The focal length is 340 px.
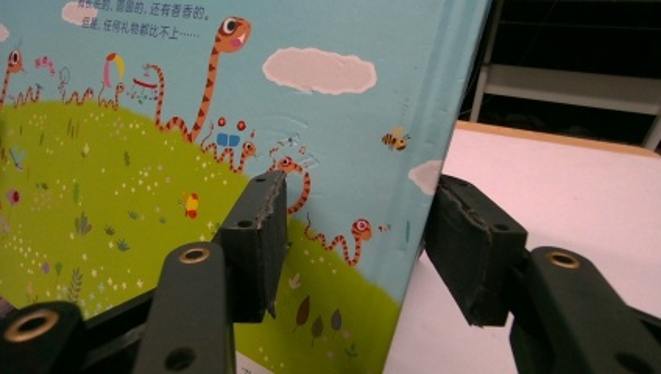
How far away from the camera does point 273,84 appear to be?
0.11 metres

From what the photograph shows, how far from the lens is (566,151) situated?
393 millimetres

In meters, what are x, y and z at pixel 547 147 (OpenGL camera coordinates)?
(0.262, 0.047, -0.403)

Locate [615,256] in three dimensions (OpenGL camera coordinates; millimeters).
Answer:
(220, -54, -259)

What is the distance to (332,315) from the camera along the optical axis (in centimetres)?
9.8

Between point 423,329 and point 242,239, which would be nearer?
point 242,239

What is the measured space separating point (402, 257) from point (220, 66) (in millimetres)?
90

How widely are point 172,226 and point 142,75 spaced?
65 millimetres

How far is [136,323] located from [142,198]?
0.323 feet

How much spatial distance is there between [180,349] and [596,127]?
2.34m

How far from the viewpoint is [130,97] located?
0.486 ft

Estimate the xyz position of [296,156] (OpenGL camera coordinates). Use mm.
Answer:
(-10, 9, -104)

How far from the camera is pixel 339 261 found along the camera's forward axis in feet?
0.32

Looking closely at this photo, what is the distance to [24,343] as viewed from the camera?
0.05 metres

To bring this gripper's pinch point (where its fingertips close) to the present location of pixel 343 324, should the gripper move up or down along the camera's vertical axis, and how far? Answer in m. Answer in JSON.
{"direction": "down", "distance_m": 0.033}

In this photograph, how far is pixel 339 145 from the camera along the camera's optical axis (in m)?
0.10

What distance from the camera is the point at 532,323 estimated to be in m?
0.06

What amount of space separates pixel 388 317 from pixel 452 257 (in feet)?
0.08

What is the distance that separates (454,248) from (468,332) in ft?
0.54

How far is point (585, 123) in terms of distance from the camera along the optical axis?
73.11 inches

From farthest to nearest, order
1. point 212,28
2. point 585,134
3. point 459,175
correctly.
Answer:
point 585,134 → point 459,175 → point 212,28

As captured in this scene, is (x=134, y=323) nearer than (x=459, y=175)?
Yes

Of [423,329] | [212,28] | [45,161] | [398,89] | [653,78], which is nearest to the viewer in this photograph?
[398,89]

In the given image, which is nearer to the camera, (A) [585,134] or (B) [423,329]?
(B) [423,329]

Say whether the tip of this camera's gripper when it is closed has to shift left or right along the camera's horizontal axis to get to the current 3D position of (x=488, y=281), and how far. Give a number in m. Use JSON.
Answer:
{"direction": "right", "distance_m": 0.024}

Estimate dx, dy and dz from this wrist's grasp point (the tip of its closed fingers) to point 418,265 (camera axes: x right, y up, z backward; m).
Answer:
(0.059, -0.054, -0.146)

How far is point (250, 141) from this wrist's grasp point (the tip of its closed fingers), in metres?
0.04
